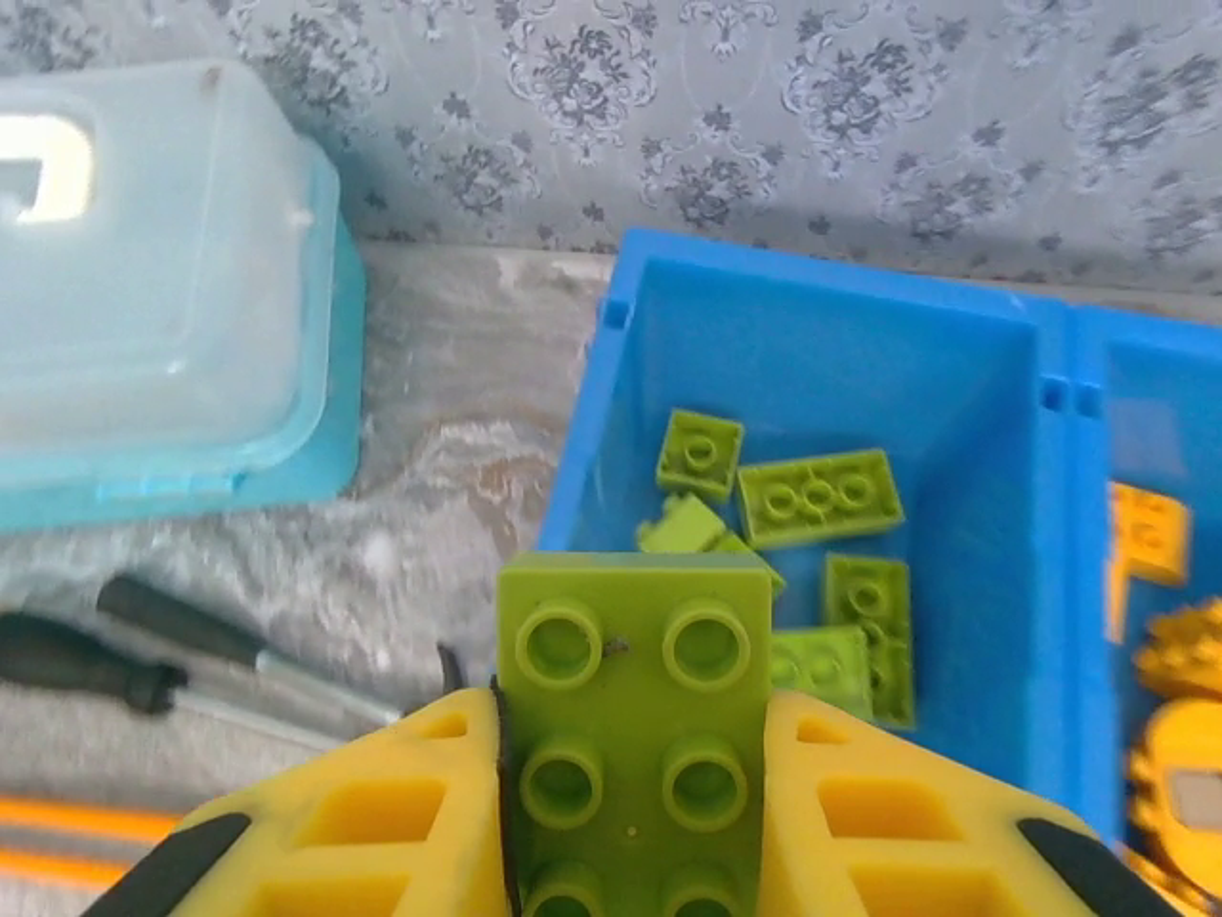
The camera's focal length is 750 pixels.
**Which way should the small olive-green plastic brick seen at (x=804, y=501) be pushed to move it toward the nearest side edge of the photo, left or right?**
right

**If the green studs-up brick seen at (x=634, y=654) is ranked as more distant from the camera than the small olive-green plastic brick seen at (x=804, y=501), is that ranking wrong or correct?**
wrong

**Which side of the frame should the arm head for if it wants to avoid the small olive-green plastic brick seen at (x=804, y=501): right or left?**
left

